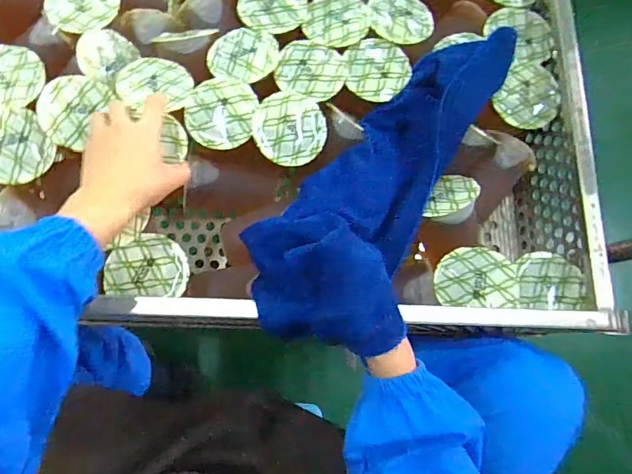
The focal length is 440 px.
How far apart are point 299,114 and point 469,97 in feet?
0.71

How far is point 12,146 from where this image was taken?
0.49 meters

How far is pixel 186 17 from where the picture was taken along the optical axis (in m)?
0.61

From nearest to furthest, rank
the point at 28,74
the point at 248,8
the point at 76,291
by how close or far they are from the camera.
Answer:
the point at 76,291 < the point at 28,74 < the point at 248,8

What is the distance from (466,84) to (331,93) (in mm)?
174

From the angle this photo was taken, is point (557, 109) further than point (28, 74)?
Yes

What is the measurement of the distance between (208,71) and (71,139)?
7.31 inches

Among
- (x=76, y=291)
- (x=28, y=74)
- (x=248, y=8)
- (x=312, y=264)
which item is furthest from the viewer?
(x=248, y=8)

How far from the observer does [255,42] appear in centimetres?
56.0

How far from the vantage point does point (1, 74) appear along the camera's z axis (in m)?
0.50

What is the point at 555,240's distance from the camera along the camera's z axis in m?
0.58

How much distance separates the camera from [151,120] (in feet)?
1.46

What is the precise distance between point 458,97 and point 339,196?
0.21m

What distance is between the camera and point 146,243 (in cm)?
47.6

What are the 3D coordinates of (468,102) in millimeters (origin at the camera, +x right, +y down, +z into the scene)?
(190, -169, 566)

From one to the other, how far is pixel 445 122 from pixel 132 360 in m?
0.64

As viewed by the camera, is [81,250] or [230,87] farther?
[230,87]

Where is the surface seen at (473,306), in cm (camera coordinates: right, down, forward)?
(17.6, 7.9, 50.9)

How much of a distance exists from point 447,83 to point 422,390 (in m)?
0.39

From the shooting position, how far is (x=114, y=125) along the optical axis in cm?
43.7

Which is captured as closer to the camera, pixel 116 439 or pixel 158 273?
pixel 158 273

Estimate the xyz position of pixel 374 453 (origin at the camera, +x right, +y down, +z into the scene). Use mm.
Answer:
(50, 188, 385)

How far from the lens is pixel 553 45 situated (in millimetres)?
610
